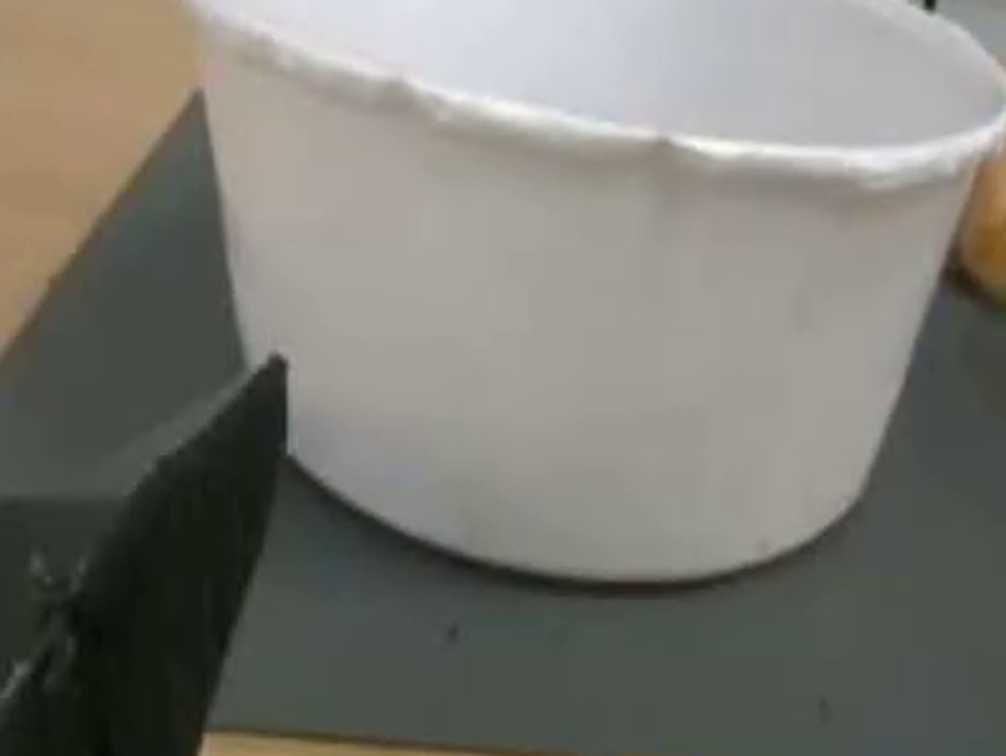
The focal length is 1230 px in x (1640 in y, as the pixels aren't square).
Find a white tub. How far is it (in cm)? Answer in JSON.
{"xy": [590, 185], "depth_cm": 25.4}
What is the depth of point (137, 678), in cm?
9.8
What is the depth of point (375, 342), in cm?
28.3
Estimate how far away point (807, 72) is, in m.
0.422
